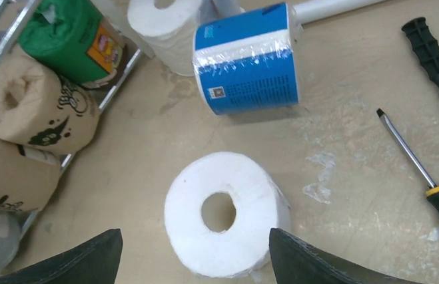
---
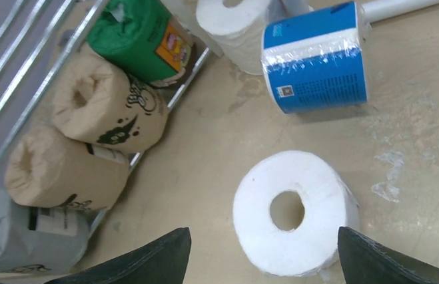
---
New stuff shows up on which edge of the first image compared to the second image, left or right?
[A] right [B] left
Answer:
[A]
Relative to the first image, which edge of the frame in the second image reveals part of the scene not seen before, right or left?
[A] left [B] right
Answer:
[A]
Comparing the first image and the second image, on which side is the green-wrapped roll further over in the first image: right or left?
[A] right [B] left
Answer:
[B]
